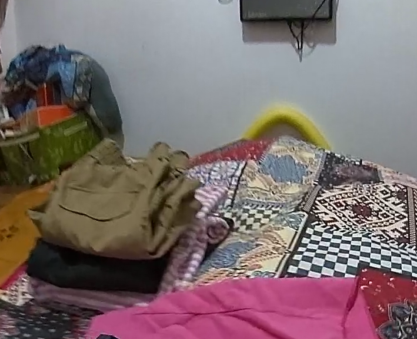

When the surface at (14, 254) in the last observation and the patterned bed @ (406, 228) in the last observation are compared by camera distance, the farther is the surface at (14, 254) in the last observation.
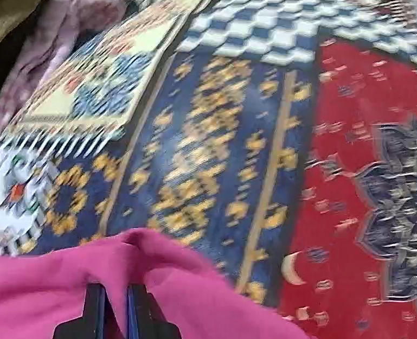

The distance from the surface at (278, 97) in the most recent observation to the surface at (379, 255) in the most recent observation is 9.8 centimeters.
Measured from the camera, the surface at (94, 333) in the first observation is 39.4 centimeters away.
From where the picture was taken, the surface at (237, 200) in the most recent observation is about 16.0 centimeters away.
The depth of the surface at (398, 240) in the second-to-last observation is 51.1 centimeters.
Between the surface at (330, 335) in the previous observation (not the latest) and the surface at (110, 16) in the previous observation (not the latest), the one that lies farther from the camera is the surface at (110, 16) in the previous observation (not the latest).
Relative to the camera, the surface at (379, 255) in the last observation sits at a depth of 15.3 centimeters.
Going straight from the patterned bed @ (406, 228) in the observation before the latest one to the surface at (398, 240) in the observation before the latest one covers 4.8 centimeters.
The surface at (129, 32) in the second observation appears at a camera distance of 23.1 centimeters.
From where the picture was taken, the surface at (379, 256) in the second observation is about 15.2 centimeters away.
